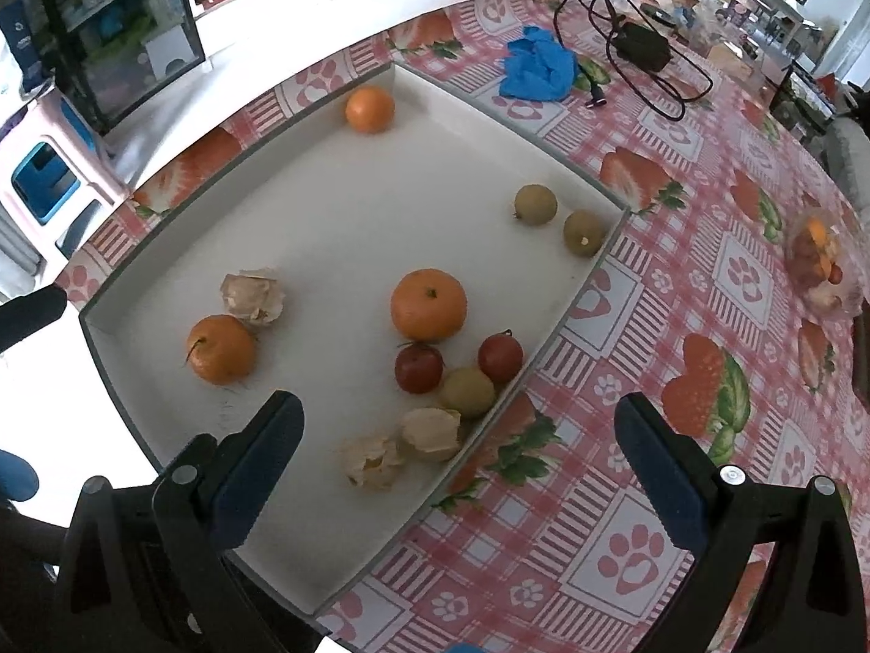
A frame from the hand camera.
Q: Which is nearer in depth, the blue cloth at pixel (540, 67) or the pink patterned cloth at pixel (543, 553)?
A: pink patterned cloth
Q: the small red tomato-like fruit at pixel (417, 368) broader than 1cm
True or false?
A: true
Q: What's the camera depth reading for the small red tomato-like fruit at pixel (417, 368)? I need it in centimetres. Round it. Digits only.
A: 17
